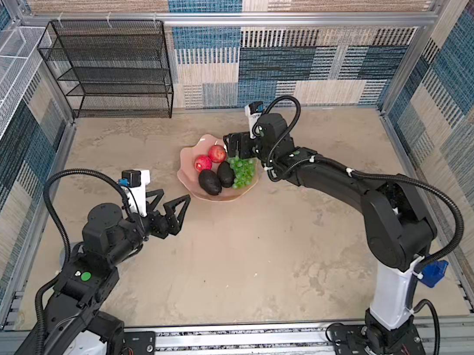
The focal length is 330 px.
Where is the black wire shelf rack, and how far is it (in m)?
(100, 69), 1.124 m
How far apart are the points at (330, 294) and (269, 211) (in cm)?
26.3
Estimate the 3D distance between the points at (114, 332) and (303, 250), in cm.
50.9
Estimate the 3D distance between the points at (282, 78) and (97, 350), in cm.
95.6
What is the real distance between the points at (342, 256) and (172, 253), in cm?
45.8
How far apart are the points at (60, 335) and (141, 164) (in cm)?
64.2
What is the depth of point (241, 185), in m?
0.975
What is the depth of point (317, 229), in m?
0.942
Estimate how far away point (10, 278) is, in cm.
90.7
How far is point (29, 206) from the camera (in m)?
1.005
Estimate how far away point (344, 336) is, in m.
0.762
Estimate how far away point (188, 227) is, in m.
0.946
